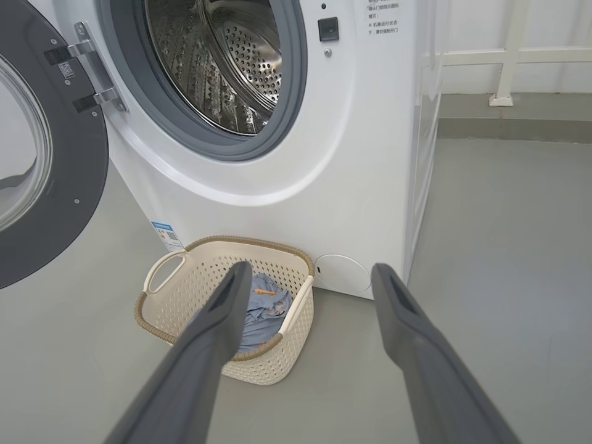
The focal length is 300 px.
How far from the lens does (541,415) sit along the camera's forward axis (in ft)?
1.240

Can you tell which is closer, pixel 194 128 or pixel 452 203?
pixel 194 128

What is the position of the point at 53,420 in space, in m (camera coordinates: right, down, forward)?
(-0.402, 0.330, 0.495)

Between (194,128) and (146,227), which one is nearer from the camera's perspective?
(194,128)

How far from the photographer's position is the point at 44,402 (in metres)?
0.524

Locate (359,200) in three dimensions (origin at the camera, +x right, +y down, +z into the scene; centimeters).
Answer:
(8.6, -2.8, 41.3)

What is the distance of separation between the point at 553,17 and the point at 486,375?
98.7 centimetres

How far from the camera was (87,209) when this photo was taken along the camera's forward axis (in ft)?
1.683

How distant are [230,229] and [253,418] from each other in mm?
311

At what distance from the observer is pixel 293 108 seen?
386 mm

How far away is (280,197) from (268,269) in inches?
6.63

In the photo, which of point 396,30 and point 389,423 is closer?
point 396,30

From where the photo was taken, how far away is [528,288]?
20.64 inches

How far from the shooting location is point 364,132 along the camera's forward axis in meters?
0.349

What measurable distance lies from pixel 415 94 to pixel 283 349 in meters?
0.356

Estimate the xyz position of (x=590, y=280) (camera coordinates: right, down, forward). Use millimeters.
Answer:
(515, 103, 511)

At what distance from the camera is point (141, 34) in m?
0.454

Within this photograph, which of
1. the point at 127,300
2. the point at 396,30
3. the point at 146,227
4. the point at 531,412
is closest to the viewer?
the point at 396,30

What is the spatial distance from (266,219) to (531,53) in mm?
945

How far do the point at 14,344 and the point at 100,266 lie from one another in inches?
9.16

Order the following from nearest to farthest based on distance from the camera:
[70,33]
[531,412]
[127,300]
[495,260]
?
1. [531,412]
2. [70,33]
3. [495,260]
4. [127,300]

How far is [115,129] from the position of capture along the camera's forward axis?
0.534 m

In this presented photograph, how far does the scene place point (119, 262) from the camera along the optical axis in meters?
0.799
